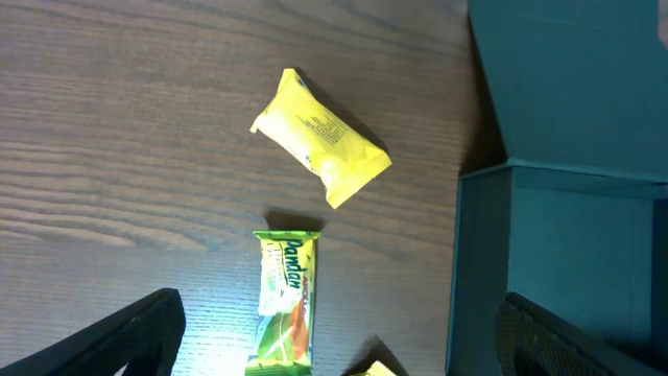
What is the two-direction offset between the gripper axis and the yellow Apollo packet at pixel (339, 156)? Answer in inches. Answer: 0.1 inches to the right and 1.0 inches down
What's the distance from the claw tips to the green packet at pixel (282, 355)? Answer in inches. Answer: 8.1 inches
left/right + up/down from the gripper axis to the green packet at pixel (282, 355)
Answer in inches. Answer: 1.7 inches to the left and 6.5 inches down
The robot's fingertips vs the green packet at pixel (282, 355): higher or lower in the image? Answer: higher
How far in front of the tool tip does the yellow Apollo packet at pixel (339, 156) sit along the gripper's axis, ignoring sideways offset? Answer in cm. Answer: 18.8 centimeters
